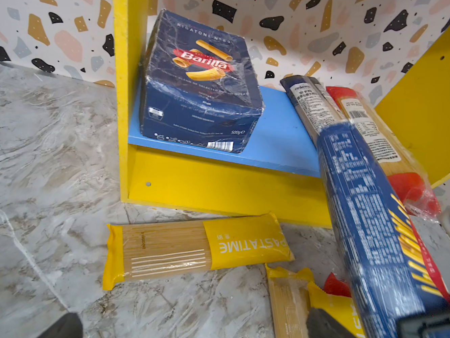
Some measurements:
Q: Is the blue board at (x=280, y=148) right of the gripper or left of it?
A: Right
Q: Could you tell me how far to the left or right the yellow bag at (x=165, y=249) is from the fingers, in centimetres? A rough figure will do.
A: Left 4 centimetres
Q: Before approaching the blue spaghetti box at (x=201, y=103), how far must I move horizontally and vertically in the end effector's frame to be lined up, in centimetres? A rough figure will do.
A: Right 1 centimetre, then up 6 centimetres
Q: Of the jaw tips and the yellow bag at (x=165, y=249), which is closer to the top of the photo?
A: The yellow bag at (x=165, y=249)
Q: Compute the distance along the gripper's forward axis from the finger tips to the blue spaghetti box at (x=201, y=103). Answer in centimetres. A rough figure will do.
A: 20 centimetres
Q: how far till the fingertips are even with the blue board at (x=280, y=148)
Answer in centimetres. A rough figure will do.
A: 28 centimetres
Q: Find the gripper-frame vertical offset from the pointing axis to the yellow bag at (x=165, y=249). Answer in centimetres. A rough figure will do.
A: Down 13 centimetres
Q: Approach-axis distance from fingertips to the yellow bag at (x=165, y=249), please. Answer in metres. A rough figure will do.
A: 0.21 metres
